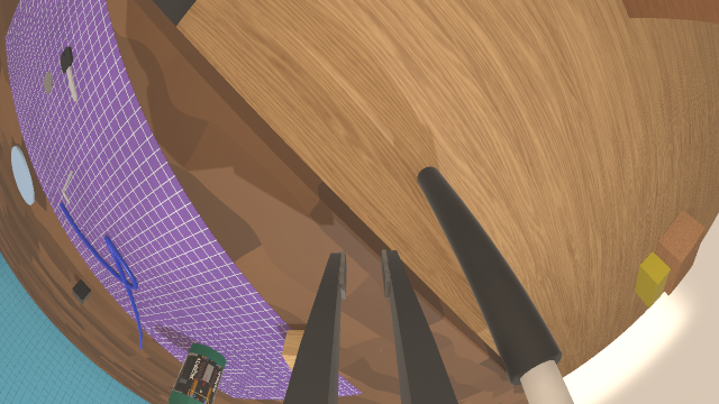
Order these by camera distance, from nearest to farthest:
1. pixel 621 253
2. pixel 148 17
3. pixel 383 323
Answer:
pixel 148 17 < pixel 383 323 < pixel 621 253

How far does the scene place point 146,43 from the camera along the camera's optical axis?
4.00 inches

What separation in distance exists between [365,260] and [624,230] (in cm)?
198.9

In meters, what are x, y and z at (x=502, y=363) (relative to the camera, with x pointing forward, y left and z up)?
(0.296, -0.216, -0.243)

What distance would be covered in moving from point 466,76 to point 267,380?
0.95 m

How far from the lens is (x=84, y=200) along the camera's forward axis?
5.90 inches

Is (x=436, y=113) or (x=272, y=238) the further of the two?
(x=436, y=113)

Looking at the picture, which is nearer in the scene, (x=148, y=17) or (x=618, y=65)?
(x=148, y=17)

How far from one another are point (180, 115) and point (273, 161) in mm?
69

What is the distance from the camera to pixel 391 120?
828 millimetres

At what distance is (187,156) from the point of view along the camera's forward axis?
13.8cm

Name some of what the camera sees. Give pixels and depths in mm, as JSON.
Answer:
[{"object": "bottle", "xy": [198, 376], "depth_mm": 200}, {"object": "cube", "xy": [82, 291], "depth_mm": 200}]

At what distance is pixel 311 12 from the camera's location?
25.96 inches

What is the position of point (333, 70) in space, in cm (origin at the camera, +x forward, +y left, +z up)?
(75.0, 8.4, 42.1)

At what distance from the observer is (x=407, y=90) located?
2.563 ft

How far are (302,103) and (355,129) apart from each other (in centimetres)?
19.7

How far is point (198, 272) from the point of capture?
0.595ft

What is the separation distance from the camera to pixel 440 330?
0.22 metres
